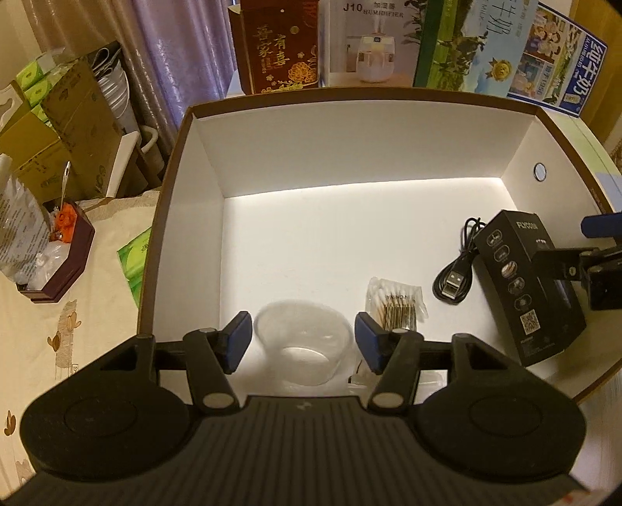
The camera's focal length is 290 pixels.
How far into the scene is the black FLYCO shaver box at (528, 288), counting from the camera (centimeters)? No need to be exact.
about 17 centimetres
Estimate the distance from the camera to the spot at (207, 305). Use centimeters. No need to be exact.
about 20 centimetres
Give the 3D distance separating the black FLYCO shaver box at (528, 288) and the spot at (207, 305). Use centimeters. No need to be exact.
about 24 centimetres
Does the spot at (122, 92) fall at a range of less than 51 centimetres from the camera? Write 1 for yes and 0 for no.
0
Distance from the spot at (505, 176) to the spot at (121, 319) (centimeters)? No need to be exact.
about 70 centimetres
